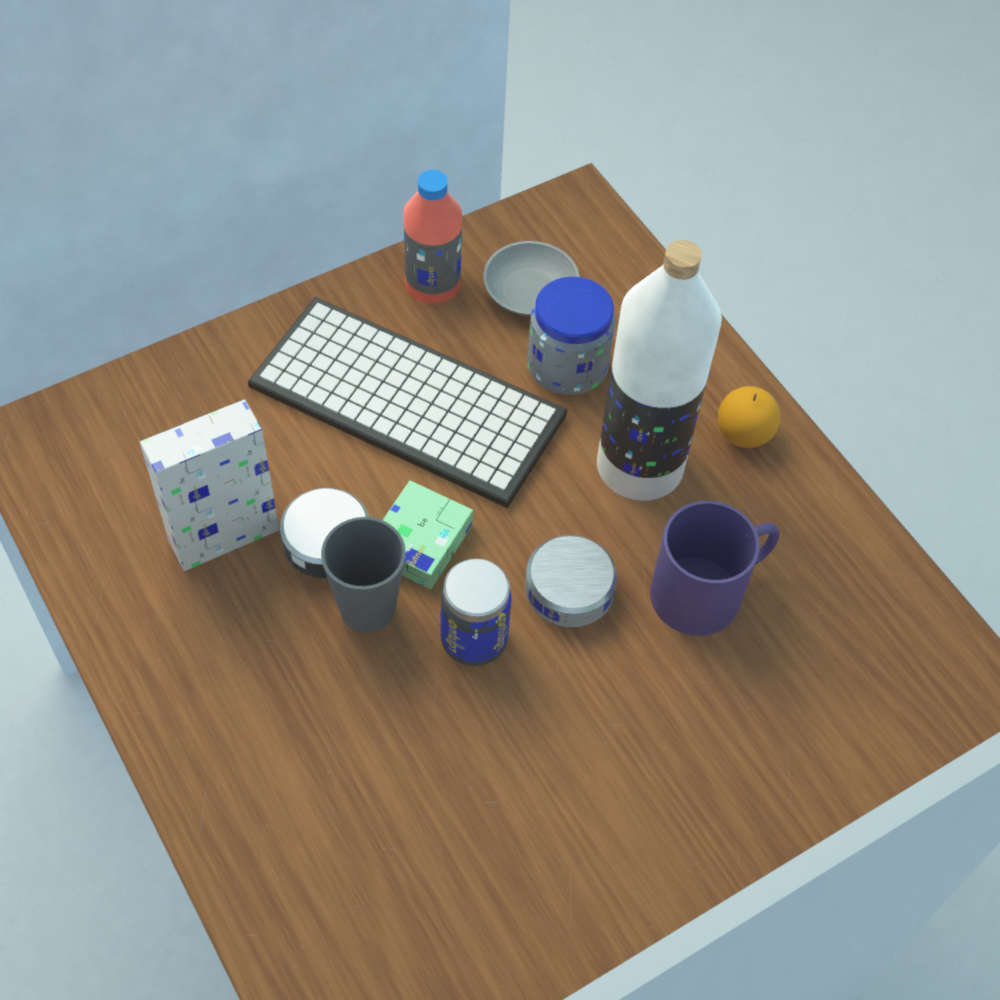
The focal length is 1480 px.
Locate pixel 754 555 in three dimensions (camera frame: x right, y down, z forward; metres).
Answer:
(0.227, 0.049, 1.320)

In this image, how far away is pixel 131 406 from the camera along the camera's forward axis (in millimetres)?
1505

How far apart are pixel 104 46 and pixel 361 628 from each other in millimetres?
648

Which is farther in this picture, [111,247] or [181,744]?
[111,247]

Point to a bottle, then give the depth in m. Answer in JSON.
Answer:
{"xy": [658, 377], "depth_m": 1.299}

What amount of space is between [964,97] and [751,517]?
2057mm

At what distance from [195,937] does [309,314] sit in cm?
104.2

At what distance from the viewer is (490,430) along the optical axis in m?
1.49

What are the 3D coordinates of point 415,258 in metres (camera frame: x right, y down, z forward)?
(-0.088, -0.251, 1.540)

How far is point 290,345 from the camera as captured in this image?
1.53m

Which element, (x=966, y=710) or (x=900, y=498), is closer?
(x=966, y=710)

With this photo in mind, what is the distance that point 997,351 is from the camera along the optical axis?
2789mm

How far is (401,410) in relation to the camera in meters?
1.49

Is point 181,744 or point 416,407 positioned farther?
point 416,407

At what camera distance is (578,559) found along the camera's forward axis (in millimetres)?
1385

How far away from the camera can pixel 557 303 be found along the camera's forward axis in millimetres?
1471

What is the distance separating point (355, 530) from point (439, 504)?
0.12m

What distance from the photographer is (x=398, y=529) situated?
1.40 metres
